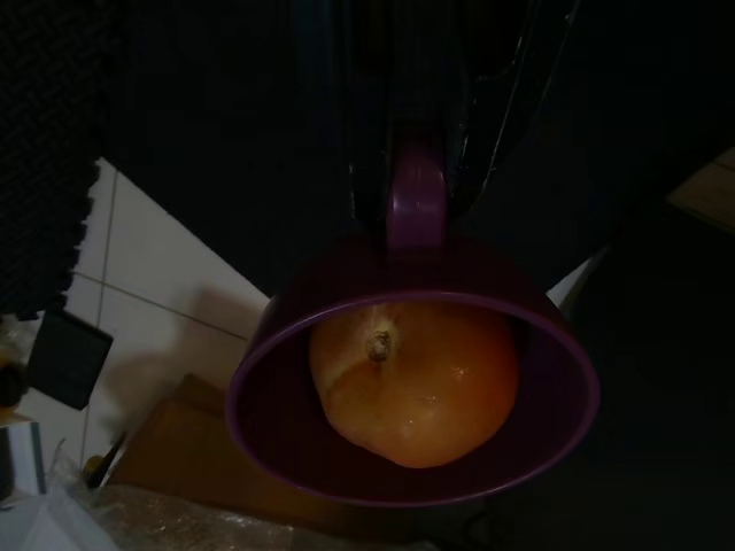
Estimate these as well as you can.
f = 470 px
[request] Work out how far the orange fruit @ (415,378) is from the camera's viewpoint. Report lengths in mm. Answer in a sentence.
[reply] Relative to the camera, the orange fruit @ (415,378) sits at a depth of 106 millimetres.
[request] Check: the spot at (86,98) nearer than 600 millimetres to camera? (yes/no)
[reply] Yes.
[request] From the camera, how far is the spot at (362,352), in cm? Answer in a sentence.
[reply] The z-distance from the camera to the spot at (362,352) is 11.3 centimetres.
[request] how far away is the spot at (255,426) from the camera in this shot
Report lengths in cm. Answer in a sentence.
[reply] The camera sees the spot at (255,426) at a depth of 11.7 centimetres.
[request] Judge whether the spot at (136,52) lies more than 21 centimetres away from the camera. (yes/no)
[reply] Yes.
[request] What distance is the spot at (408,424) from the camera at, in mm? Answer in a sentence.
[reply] The z-distance from the camera to the spot at (408,424) is 106 millimetres.
